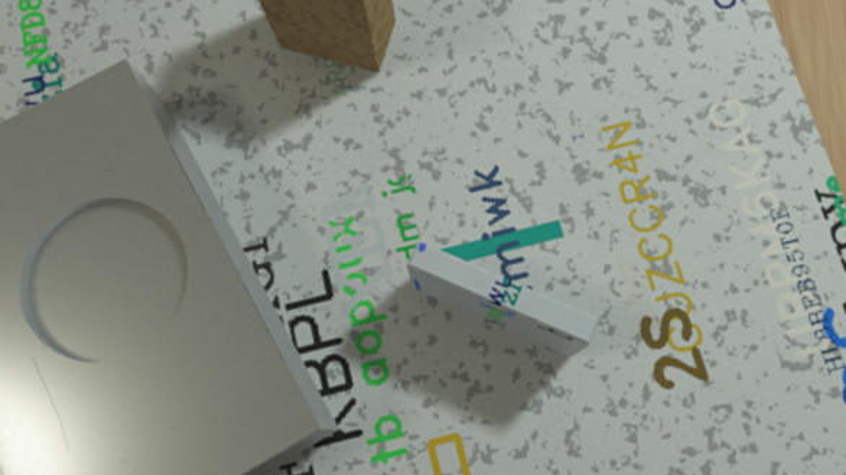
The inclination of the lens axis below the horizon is 76 degrees.
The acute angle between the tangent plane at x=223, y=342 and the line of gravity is 90 degrees.
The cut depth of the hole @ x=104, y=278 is 0.4 centimeters.
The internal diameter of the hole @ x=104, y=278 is 5.2 centimeters.
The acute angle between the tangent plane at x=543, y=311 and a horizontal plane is 0 degrees.
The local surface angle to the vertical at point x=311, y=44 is 0 degrees.
